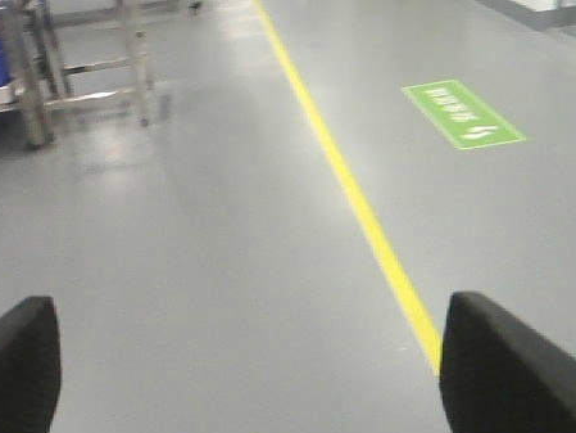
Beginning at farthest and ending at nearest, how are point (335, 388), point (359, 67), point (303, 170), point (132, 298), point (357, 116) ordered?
point (359, 67)
point (357, 116)
point (303, 170)
point (132, 298)
point (335, 388)

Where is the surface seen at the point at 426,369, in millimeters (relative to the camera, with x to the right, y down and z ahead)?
(326, 360, 1554)

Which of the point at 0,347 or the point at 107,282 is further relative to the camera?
the point at 107,282

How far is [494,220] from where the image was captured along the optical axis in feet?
6.800

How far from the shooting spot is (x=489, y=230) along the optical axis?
2.023m

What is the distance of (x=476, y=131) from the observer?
265.6 cm

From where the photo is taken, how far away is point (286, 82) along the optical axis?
11.130ft

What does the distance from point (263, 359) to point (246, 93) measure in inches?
77.58

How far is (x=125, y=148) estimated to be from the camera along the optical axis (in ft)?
9.354

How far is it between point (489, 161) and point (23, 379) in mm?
2461

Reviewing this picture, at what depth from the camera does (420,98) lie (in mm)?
3026

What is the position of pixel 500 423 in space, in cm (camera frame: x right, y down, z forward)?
(3.3, 3.2, 10.3)

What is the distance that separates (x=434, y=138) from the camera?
2629mm

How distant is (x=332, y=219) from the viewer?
216.5cm

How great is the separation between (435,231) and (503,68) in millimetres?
1588

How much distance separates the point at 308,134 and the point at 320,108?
0.298 m

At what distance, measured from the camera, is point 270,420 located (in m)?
1.458

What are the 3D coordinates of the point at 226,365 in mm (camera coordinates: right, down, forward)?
(-155, 372, 1615)

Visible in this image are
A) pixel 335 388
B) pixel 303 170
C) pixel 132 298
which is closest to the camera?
pixel 335 388

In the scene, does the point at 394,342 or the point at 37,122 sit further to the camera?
the point at 37,122

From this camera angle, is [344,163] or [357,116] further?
[357,116]

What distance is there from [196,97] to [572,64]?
190.5 cm

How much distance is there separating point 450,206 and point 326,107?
106.4 centimetres
